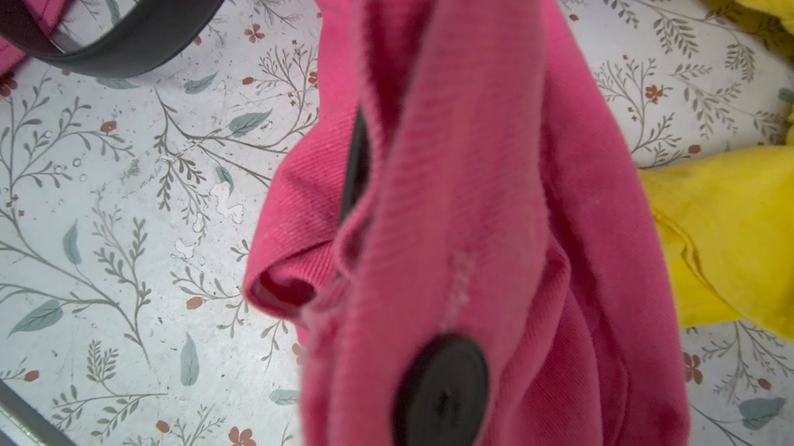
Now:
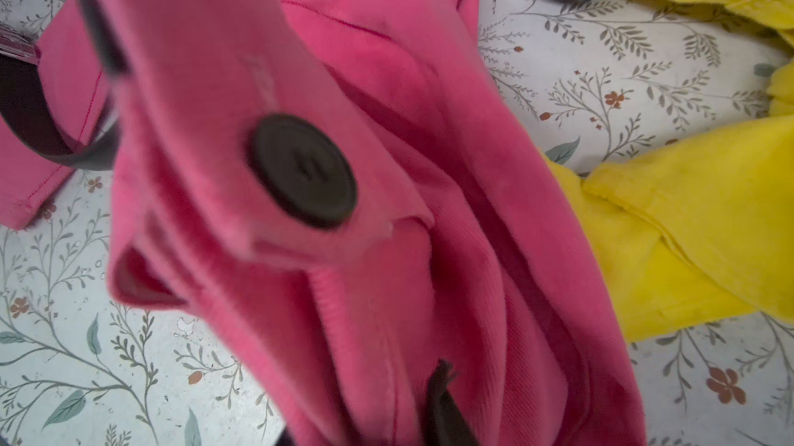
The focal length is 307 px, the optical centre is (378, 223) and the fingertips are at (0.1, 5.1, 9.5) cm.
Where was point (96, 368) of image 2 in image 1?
[75, 278]
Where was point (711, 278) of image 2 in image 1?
[714, 288]
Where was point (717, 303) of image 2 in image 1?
[711, 309]
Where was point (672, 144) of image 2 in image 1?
[699, 154]
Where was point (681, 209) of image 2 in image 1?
[710, 225]
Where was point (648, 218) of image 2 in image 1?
[680, 230]
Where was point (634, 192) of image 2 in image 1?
[670, 204]
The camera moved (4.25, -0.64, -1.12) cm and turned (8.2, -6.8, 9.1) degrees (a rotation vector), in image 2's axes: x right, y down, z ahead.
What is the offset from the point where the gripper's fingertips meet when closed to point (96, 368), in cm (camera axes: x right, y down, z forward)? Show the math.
Match in image 1: (75, 278)
Lens distortion: small
Without the rotation = (75, 278) rotated by (-8.2, 6.8, -9.1) degrees = (143, 359)
Shift in x = 143 - 96 = 47 px
Pixels from centre = 143 - 378 = -235 px
Depth = (focal length * move right - pixels from centre * move ahead) / shift = (307 * 4.25 - (-235) * (-1.12)) / 47 = (1304.75 - 263.2) / 47 = 1041.55 / 47 = 22.2 cm
Right of the camera ~ -20.5 cm
Down from the camera ~ 9.7 cm
Offset = (right, down, depth) - fingertips = (-20.5, 9.7, 22.2) - (0.1, 5.1, 9.5) = (-20.6, 4.6, 12.7) cm
Would the fingertips close on that exact spot? no
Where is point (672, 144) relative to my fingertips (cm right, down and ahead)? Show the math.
Match in image 1: (699, 154)
Lens distortion: small
Without the rotation = (699, 154) rotated by (-8.2, 6.8, -9.1) degrees = (758, 135)
Shift in x = 758 - 672 = 86 px
Pixels from centre = 758 - 378 = 380 px
Depth = (focal length * move right - pixels from centre * move ahead) / shift = (307 * 4.25 - 380 * (-1.12)) / 86 = (1304.75 - (-425.6)) / 86 = 1730.35 / 86 = 20.1 cm
Right of the camera ~ 19.3 cm
Down from the camera ~ -4.9 cm
Offset = (right, down, depth) - fingertips = (19.3, -4.9, 20.1) - (0.1, 5.1, 9.5) = (19.2, -10.0, 10.6) cm
Would the fingertips close on that exact spot? no
